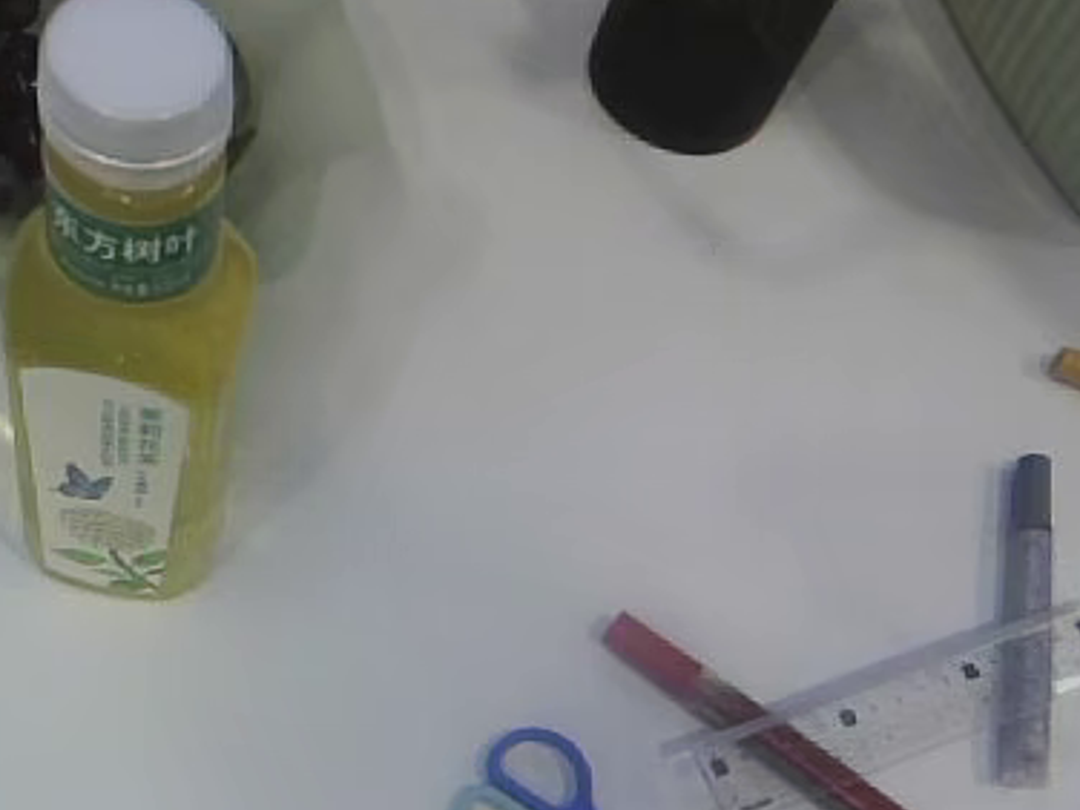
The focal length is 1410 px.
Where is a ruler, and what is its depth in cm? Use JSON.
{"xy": [880, 716], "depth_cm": 47.9}
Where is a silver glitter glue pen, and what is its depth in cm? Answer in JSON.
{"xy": [1026, 702], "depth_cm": 48.1}
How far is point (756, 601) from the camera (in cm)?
49.4
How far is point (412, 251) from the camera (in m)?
0.537
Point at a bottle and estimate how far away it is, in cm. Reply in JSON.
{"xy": [133, 280], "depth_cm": 32.6}
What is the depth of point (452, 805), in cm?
44.7
